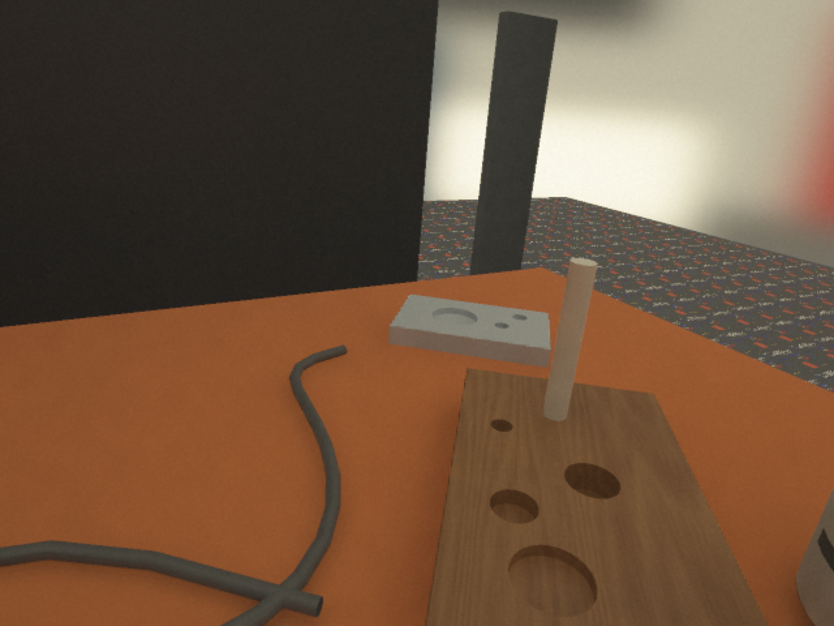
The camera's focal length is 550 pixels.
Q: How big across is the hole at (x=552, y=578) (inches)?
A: 1.0
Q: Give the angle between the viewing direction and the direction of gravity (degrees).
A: 68
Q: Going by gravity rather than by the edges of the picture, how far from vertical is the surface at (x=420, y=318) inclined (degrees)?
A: 90
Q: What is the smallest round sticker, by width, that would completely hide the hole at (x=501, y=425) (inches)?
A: 0.4
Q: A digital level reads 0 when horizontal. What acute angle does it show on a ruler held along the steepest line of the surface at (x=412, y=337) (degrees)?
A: 90
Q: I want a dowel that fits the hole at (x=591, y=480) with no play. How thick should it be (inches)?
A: 0.8
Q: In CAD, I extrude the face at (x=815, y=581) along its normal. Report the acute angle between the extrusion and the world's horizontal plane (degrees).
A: 0
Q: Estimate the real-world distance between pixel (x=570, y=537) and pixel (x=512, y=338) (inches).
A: 6.6
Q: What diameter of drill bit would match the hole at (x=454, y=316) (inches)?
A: 1.2
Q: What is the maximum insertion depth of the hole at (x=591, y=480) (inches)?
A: 0.5
